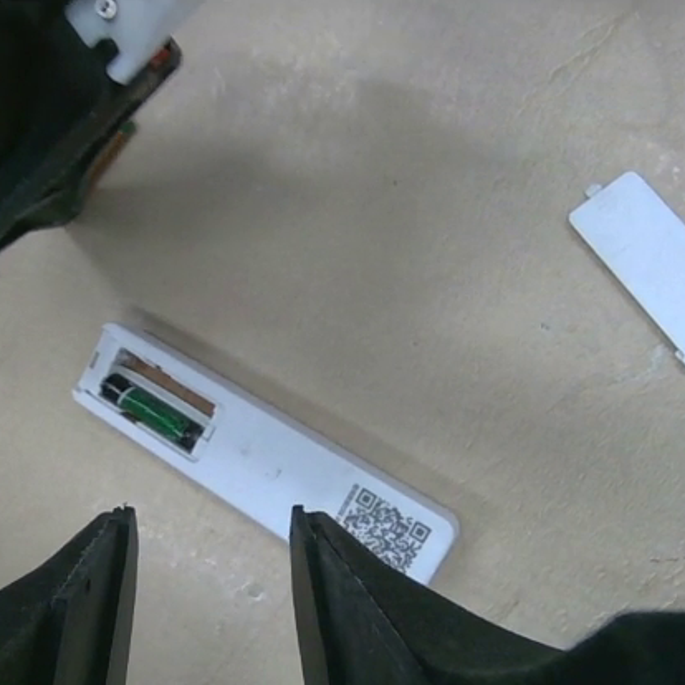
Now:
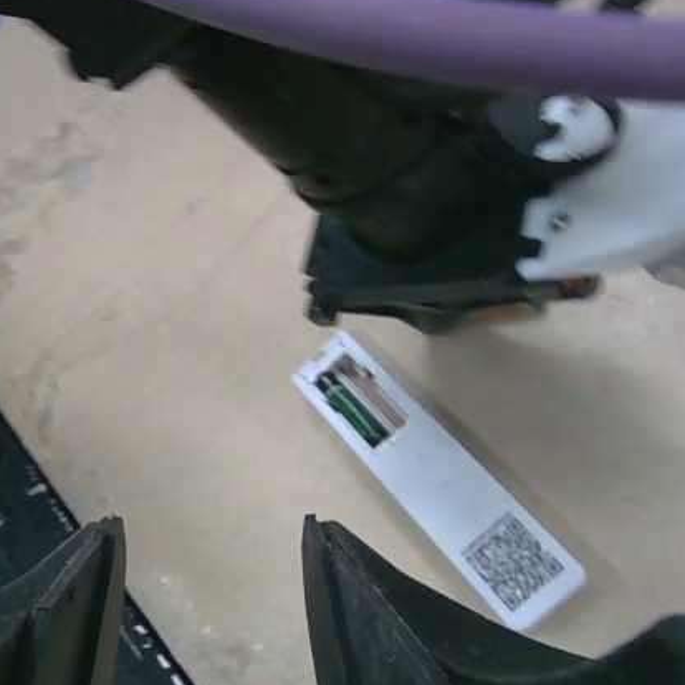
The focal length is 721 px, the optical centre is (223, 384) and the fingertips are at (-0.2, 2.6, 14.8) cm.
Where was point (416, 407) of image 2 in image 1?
[217, 388]
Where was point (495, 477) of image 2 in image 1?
[327, 443]
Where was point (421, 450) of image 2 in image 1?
[242, 441]
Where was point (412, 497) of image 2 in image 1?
[244, 496]
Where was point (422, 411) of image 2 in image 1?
[225, 391]
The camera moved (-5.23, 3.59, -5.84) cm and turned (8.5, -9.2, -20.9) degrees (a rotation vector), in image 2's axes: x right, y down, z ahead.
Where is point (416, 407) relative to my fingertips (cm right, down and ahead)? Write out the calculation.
Match in image 1: (217, 388)
Lens distortion: small
Without the rotation = (217, 388) rotated by (-8.5, 9.2, 20.9) degrees = (311, 513)
Parallax in y = 513 - 407 = 106 px
Pixels from centre = 513 - 384 = 129 px
Depth = (focal length × move down - pixels from centre × move ahead) / parallax = (721 × 3.59 - 129 × (-5.84)) / 106 = (2588.39 - (-753.36)) / 106 = 3341.75 / 106 = 31.5 cm
Right of the camera = (x - centre x) × depth / focal length = (416 - 223) × 31.5 / 721 = 8.4 cm
Down from the camera = (y - centre y) × depth / focal length = (407 - 384) × 31.5 / 721 = 1.0 cm
From the fingertips = (right, down, depth) - fingertips = (8.4, 1.0, 31.5) - (-0.2, 2.6, 14.8) = (8.6, -1.6, 16.7) cm
Between the fingers? no
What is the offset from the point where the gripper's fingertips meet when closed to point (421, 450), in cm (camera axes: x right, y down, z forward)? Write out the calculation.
Match in image 1: (242, 441)
Lens distortion: small
Without the rotation = (242, 441) rotated by (-8.5, 9.2, 20.9) degrees = (316, 575)
Parallax in y = 575 - 450 = 125 px
Pixels from centre = 575 - 384 = 191 px
Depth = (focal length × move down - pixels from centre × move ahead) / parallax = (721 × 3.59 - 191 × (-5.84)) / 125 = (2588.39 - (-1115.44)) / 125 = 3703.83 / 125 = 29.6 cm
Right of the camera = (x - centre x) × depth / focal length = (421 - 223) × 29.6 / 721 = 8.1 cm
Down from the camera = (y - centre y) × depth / focal length = (450 - 384) × 29.6 / 721 = 2.7 cm
From the fingertips = (right, down, depth) - fingertips = (8.1, 2.7, 29.6) - (-0.2, 2.6, 14.8) = (8.3, 0.1, 14.8) cm
Between the fingers? no
